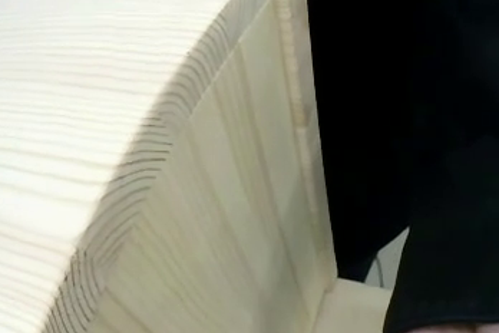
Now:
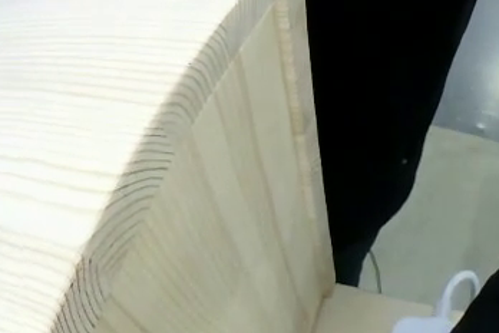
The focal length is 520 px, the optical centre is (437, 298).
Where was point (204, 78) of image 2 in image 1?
[203, 67]
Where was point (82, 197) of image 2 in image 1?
[77, 188]
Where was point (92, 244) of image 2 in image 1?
[87, 236]
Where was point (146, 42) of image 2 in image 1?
[145, 31]
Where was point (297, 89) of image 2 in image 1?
[298, 81]
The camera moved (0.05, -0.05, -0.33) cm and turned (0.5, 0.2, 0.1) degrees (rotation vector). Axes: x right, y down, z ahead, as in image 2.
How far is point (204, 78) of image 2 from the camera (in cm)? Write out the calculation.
Match in image 1: (203, 67)
Lens distortion: too large to triangulate
Depth by eye ≈ 13.5 cm
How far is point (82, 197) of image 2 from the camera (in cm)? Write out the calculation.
Match in image 1: (77, 188)
Lens distortion: too large to triangulate
Depth by eye ≈ 10.6 cm
